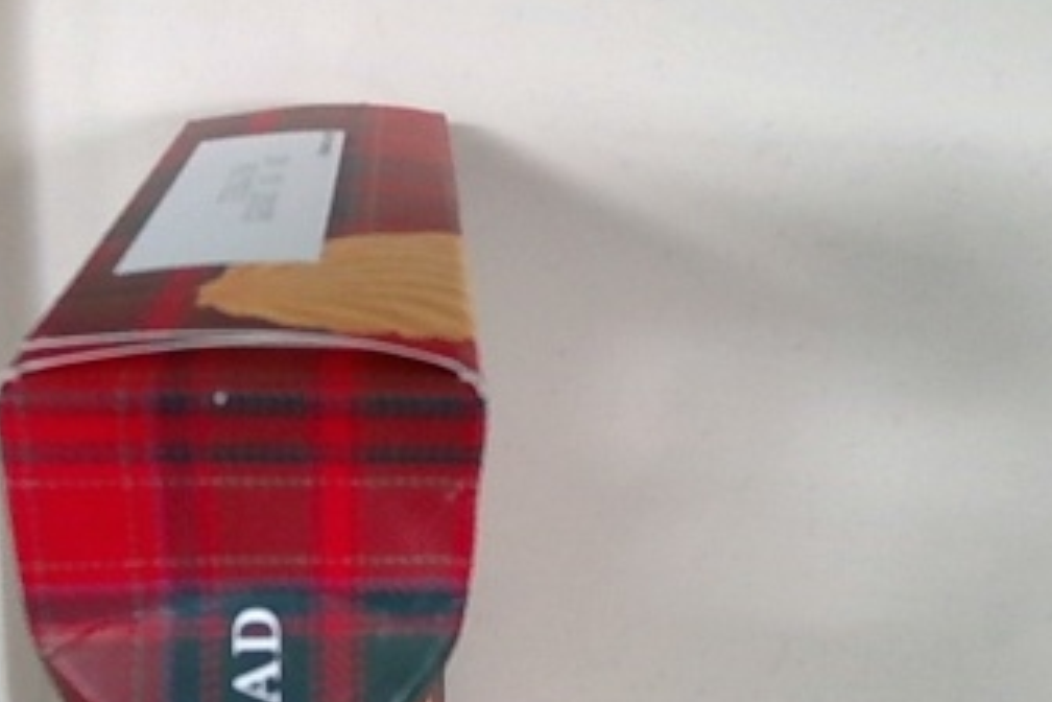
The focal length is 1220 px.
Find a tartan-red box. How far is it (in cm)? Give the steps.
Location: (242, 408)
Edges: (30, 625), (471, 567)
Size in the image = √((471 − 30)² + (625 − 567)²) = 445 px
Real size ≈ 3.7 cm
Distance from the camera = focal length × real size ÷ size in the image = 1220 × 3.7 ÷ 445 = 10.1 cm
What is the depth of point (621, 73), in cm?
19.6
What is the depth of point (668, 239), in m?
0.204
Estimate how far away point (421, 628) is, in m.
0.103
